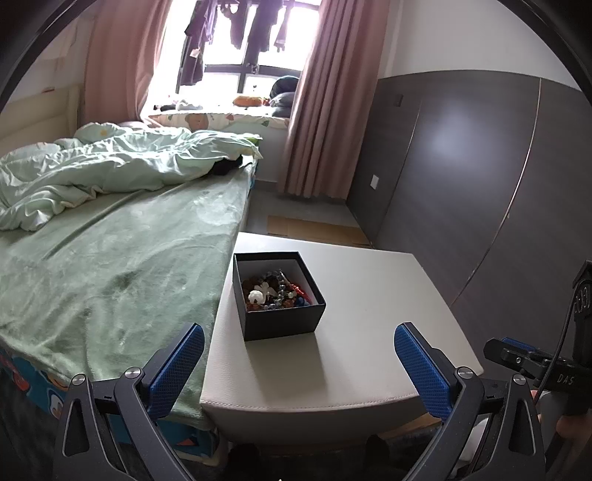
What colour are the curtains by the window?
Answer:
The curtains are a dusty pink.
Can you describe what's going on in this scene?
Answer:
This is a bedroom seen from behind a two-jawed gripper, with an unmade bed on the left and a table in the middle holding an open box of small trinkets. Clothes hang in front of a bright window at the back, with long curtains on either side. A dark panelled surface runs along the right, and part of another device shows at the right edge.
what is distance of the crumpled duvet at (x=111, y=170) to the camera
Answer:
0.505 m.
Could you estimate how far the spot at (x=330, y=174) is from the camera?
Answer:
1.712 m.
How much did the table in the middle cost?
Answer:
I can't tell the table's price from a photo.
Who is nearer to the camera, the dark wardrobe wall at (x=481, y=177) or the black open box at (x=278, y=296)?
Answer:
The black open box.
